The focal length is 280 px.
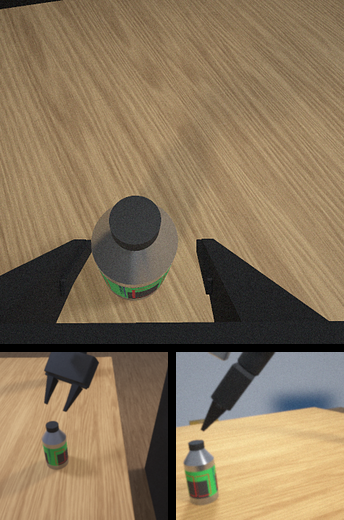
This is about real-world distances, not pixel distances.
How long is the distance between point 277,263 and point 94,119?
0.269 meters

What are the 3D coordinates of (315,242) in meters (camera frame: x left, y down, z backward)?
(-0.154, 0.076, -0.297)

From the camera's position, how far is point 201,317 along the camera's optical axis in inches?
9.72

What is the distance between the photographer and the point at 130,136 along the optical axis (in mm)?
343

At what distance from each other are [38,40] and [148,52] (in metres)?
0.167

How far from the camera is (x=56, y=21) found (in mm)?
447

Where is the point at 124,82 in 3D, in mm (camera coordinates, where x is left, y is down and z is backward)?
(67, -127, -391)

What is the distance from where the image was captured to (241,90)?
411 mm

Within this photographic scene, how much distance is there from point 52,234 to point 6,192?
7.1 centimetres

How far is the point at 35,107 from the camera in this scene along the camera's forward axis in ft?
1.148

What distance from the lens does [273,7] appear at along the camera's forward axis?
54.8cm

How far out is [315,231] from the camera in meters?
0.304

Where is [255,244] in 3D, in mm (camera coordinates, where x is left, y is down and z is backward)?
(-86, 76, -288)

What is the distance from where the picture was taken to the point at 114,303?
9.64 inches

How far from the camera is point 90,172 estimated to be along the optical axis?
31.0cm

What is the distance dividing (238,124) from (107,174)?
188 mm

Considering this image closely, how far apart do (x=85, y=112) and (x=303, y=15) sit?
1.565 ft
